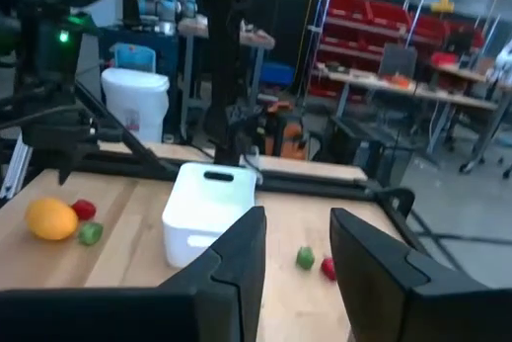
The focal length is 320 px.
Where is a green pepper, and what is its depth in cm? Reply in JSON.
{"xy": [91, 231], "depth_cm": 47.6}
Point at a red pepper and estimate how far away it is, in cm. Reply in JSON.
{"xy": [84, 208], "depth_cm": 51.7}
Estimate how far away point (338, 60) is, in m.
4.491
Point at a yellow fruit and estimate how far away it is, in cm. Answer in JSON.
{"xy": [51, 218], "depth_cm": 45.5}
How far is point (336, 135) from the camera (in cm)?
257.5
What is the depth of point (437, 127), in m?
3.913
